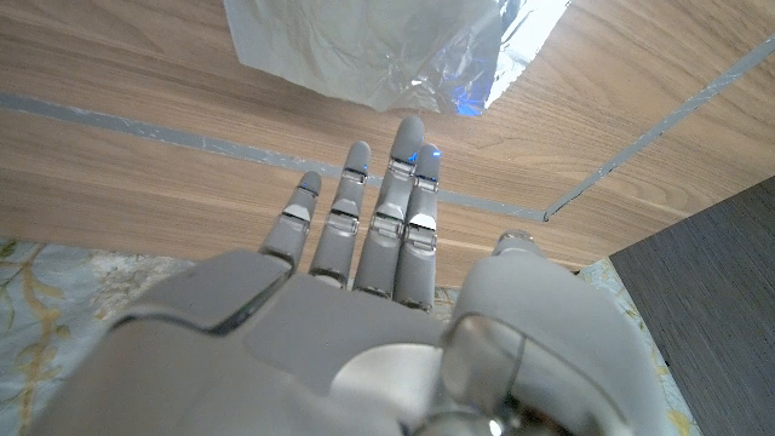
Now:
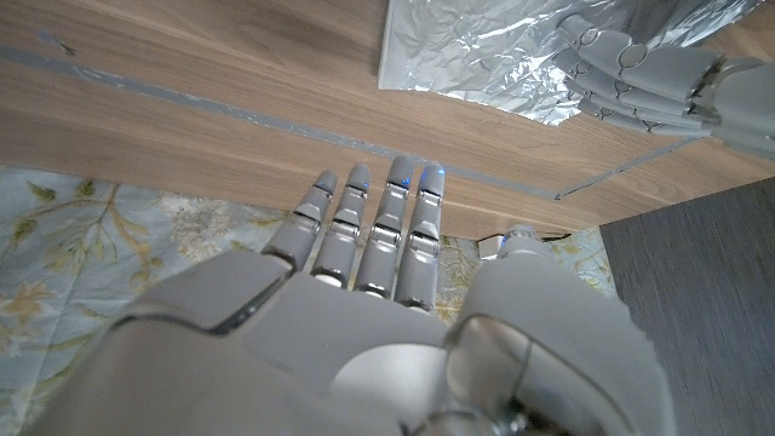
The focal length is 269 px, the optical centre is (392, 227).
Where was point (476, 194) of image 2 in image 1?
[448, 222]
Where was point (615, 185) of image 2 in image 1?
[610, 194]
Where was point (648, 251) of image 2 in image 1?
[682, 298]
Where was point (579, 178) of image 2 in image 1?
[562, 187]
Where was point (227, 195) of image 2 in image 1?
[168, 249]
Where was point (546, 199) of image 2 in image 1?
[533, 221]
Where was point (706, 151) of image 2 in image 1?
[706, 131]
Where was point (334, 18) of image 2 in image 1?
out of view
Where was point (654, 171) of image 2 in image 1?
[650, 167]
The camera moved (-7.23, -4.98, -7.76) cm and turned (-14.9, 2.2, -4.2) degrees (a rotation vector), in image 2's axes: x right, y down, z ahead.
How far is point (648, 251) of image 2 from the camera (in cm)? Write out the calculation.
Same point in image 1: (682, 298)
Lens distortion: small
Without the rotation = (682, 298) rotated by (14.9, -2.2, 4.2) degrees = (646, 244)
Shift in y = 244 - 251 = -7 px, too small to triangulate
Depth ≈ 137.7 cm
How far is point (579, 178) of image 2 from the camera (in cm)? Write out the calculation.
Same point in image 1: (562, 187)
Lens distortion: small
Without the rotation = (562, 187) rotated by (14.9, -2.2, 4.2) degrees = (564, 126)
Shift in y = 126 - 178 = -52 px
Pixels from centre = 126 - 227 = -101 px
Depth = (focal length * move down - pixels from centre * move ahead) / shift = (269 * (-4.98) - (-101) * (-7.76)) / (-52) = (-1339.62 - 783.76) / (-52) = -2123.38 / (-52) = 40.8 cm
